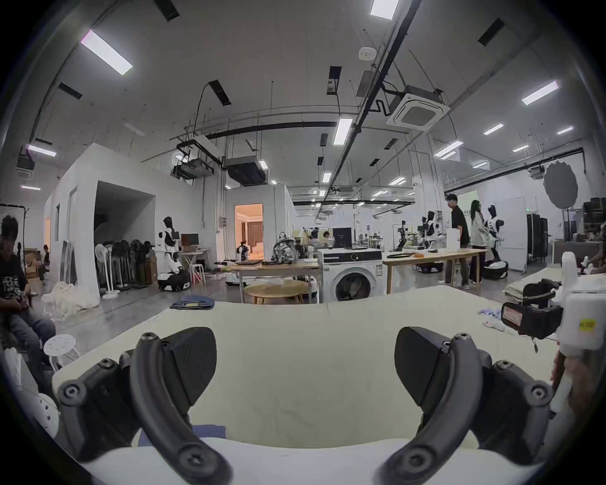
Prompt: So how far away from us is the point at column 195, row 275 in this picture, in m? Reply in plain English.
Response: It's roughly 3.94 m from the lens.

Prompt: So how far away from us is the point at column 209, row 179 in this picture, in m? Reply in plain English.
Response: It's roughly 5.80 m from the lens.

Prompt: So how far away from us is the point at column 344, row 137 in this picture, in m? Reply in plain English.
Response: It's roughly 3.88 m from the lens.

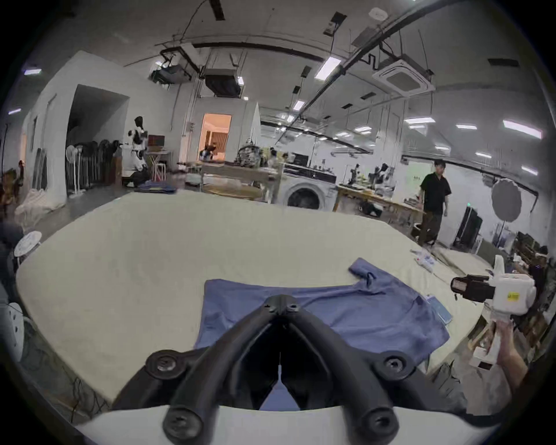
Prompt: So how far away from us is the point at column 369, row 268 in this picture, in m? Reply in plain English.
Response: It's roughly 0.55 m from the lens.

Prompt: So how far away from us is the point at column 316, row 193 in this picture, in m? Reply in plain English.
Response: It's roughly 1.71 m from the lens.

Prompt: So how far away from us is the point at column 224, row 121 in this picture, in m? Reply in plain English.
Response: It's roughly 5.58 m from the lens.

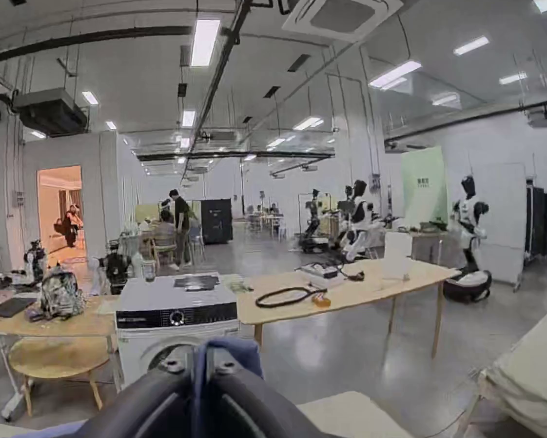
Prompt: So how far away from us is the point at column 361, row 366 in this picture, in m? Reply in plain English.
Response: It's roughly 2.05 m from the lens.

Prompt: So how far away from us is the point at column 349, row 24 in this picture, in m? Reply in plain English.
Response: It's roughly 2.69 m from the lens.

Prompt: So how far away from us is the point at column 107, row 47 in this picture, in m? Reply in plain English.
Response: It's roughly 4.87 m from the lens.

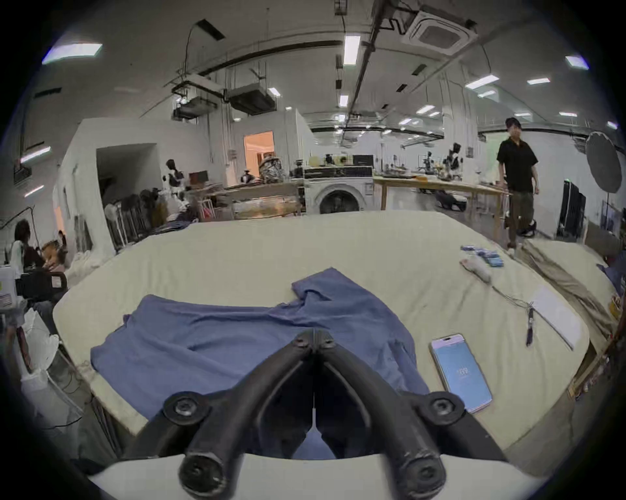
Prompt: So how far away from us is the point at column 200, row 244 in this picture, in m? Reply in plain English.
Response: It's roughly 0.77 m from the lens.

Prompt: So how far away from us is the point at column 188, row 349 in this picture, in m? Reply in plain English.
Response: It's roughly 0.27 m from the lens.

Prompt: So how far away from us is the point at column 400, row 381 in this picture, in m? Reply in plain English.
Response: It's roughly 0.20 m from the lens.

